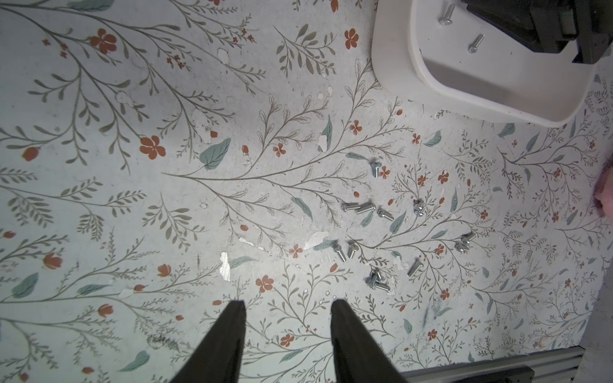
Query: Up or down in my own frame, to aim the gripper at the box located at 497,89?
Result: Up.
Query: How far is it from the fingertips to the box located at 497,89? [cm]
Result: Roughly 34.8 centimeters.
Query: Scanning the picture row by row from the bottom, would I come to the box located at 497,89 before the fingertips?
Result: No.
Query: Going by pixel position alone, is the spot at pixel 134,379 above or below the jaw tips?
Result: Below.
